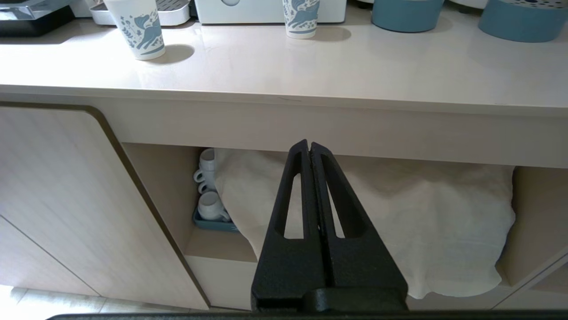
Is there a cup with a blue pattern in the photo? Yes, there is a cup with a blue pattern.
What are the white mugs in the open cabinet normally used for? Drinking hot drinks
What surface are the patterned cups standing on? A pale, glossy countertop
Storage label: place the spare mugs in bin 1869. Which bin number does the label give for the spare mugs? The label says bin 1869.
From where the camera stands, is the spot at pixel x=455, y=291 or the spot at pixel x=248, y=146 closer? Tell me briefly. The spot at pixel x=248, y=146 is the nearer one.
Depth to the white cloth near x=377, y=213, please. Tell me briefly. Maybe 0.655 meters.
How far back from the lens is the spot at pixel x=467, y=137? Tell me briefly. Maybe 0.385 meters.
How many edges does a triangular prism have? A triangular prism has nine edges.
